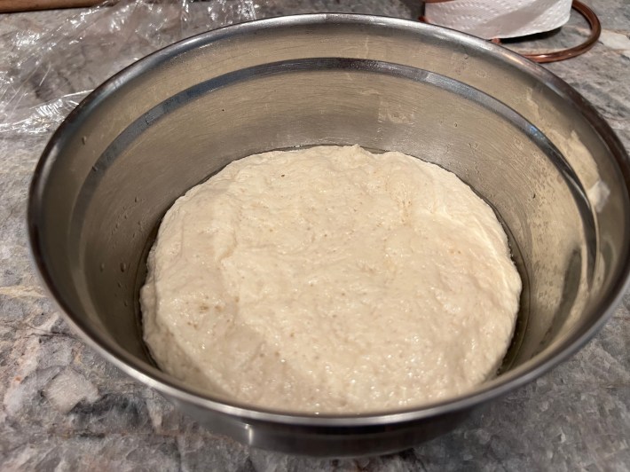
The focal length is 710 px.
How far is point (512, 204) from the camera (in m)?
0.418
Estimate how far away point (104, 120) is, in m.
0.363
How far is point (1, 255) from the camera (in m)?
0.422
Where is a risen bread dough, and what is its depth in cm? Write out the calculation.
Pixel: (330, 284)
Edge pixels: (146, 284), (519, 284)
Size in pixels = 519 - 146 = 373 px
Real size ≈ 19.5 cm
Depth = focal length * real size / size in pixels = 710 * 19.5 / 373 = 37.1 cm
